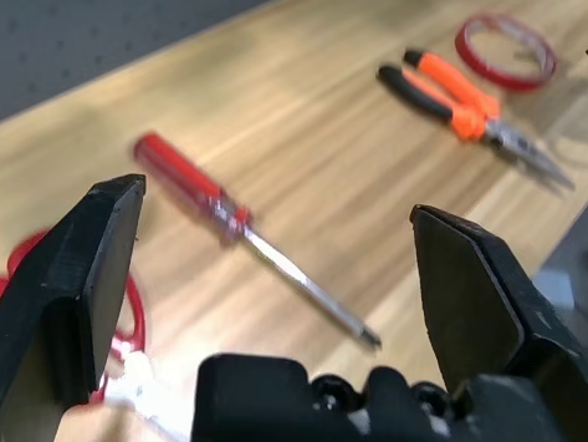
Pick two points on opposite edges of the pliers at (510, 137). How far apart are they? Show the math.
Actual span ≈ 13.7 cm
Endpoints: (408, 69), (568, 176)
Span in pixels = √((568 - 408)² + (176 - 69)²) = 192 px
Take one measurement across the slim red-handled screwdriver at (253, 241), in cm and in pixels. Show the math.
Actual span ≈ 16.4 cm
Endpoints: (142, 138), (358, 339)
Span in pixels = √((358 - 142)² + (339 - 138)²) = 295 px
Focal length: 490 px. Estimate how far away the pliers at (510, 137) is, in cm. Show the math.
Distance from the camera = focal length · actual span / span in pixels = 490 · 13.7 / 192 = 35.0 cm
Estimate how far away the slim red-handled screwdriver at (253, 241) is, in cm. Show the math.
Distance from the camera = focal length · actual span / span in pixels = 490 · 16.4 / 295 = 27.2 cm
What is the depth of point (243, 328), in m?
0.255
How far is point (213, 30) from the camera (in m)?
0.396
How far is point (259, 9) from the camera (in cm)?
41.8
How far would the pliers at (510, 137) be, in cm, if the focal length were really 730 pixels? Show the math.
Distance from the camera = focal length · actual span / span in pixels = 730 · 13.7 / 192 = 52.1 cm
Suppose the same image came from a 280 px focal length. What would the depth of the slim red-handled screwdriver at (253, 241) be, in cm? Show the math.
Distance from the camera = focal length · actual span / span in pixels = 280 · 16.4 / 295 = 15.6 cm
